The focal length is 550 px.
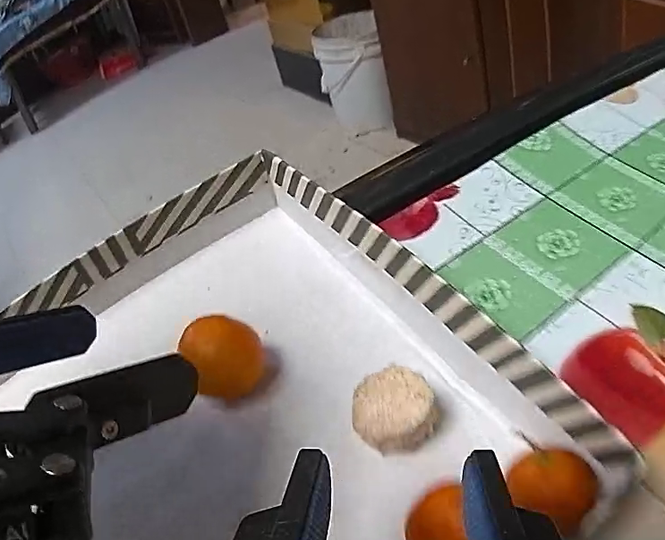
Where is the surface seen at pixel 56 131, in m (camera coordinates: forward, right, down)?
(3.004, -1.684, -0.870)

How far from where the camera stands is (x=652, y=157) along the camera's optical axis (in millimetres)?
289

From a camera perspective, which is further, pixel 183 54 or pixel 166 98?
pixel 183 54

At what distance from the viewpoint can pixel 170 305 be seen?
0.866 feet

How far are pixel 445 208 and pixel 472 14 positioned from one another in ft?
3.931

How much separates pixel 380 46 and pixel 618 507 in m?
1.676

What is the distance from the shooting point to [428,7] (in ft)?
4.496

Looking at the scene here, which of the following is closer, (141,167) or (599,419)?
(599,419)

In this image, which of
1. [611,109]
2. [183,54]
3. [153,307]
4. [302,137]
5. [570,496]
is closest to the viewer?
[570,496]

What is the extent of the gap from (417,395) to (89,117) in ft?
10.839

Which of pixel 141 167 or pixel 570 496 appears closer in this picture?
pixel 570 496

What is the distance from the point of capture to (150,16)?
351.0 cm

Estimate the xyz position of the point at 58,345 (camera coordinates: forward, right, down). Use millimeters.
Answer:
(180, -99, 25)

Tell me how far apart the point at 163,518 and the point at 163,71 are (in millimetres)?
3432

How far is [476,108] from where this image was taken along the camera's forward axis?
1.475 metres

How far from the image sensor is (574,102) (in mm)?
337

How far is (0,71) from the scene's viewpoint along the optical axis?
2.894 metres

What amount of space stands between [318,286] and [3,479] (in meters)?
0.182

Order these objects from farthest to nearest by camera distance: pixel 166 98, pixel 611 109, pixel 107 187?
pixel 166 98 > pixel 107 187 > pixel 611 109

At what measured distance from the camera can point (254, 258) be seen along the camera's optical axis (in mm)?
275

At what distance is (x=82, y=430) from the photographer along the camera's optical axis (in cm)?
11.3

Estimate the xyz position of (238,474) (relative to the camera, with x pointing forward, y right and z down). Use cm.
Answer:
(19.4, -3.6, 7.5)

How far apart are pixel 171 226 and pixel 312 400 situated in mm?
117
